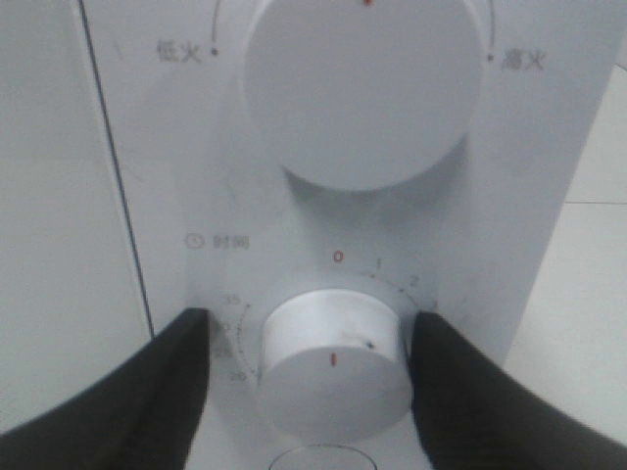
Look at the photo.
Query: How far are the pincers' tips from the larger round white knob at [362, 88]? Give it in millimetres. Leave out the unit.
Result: 69
